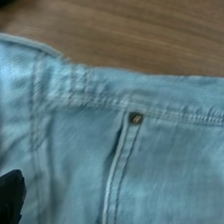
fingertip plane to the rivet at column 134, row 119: 0.094 m.
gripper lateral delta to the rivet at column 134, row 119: Right: 0.005 m.
